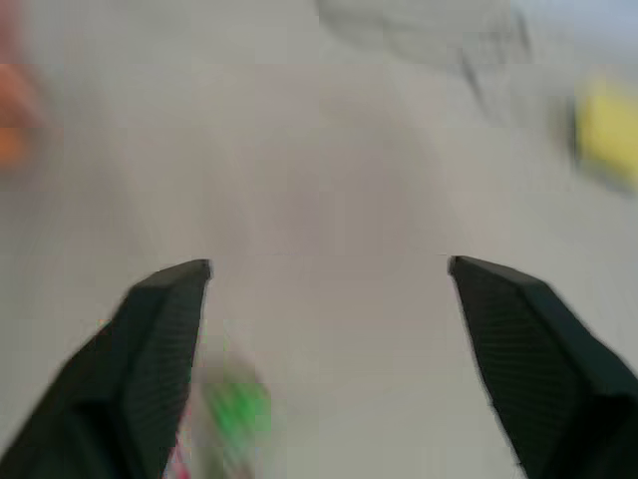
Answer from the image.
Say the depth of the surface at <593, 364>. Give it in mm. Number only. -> 59
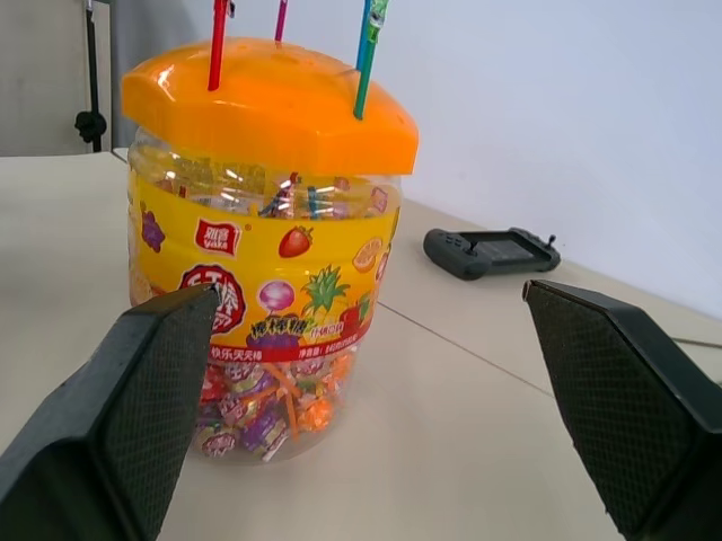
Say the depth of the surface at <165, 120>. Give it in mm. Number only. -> 138
